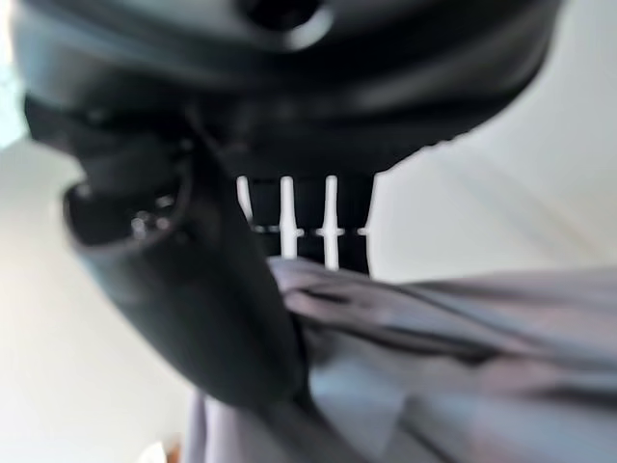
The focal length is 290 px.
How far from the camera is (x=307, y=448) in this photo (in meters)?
0.09

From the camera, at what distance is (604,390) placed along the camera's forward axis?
3.64 inches

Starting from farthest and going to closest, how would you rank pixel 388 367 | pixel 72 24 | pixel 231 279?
pixel 388 367, pixel 231 279, pixel 72 24

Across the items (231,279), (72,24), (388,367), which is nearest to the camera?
(72,24)

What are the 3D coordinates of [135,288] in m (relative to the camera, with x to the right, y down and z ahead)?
(-0.037, 0.010, 0.064)

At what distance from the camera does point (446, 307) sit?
10.4 cm

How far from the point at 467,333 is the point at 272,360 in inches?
2.62

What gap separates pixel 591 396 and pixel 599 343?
0.02 m

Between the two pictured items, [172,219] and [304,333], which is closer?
[172,219]

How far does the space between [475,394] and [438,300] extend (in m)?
0.03

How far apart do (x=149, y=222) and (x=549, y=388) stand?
132mm

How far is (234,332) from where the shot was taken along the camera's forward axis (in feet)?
0.25

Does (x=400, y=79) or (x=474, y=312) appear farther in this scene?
(x=474, y=312)

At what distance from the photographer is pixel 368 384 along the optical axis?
90mm

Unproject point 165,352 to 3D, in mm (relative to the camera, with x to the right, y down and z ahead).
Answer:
(-37, 29, 76)

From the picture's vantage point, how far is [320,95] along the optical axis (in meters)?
0.06

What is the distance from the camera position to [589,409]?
9.2 centimetres

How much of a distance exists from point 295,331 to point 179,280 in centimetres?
4.7

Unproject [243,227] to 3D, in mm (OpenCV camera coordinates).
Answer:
(-16, -3, 72)

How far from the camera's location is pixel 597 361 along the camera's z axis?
9.8 cm

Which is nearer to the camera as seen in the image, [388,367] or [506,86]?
[506,86]

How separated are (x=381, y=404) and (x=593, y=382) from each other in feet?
0.24

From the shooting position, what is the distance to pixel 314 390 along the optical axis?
9.1cm
